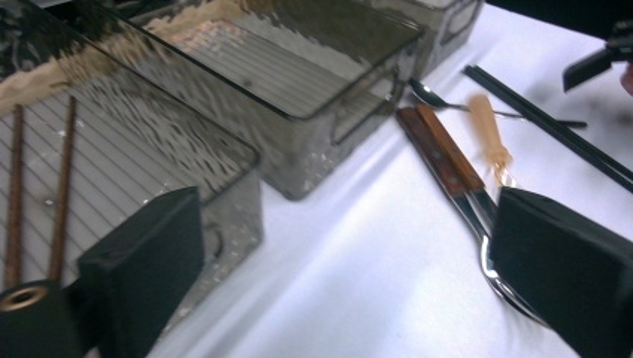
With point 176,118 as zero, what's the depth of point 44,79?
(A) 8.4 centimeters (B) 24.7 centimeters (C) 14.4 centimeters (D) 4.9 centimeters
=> A
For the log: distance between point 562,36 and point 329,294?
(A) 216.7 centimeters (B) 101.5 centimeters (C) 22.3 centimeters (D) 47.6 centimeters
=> D
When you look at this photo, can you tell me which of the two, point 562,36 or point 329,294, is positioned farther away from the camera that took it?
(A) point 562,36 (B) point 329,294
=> A
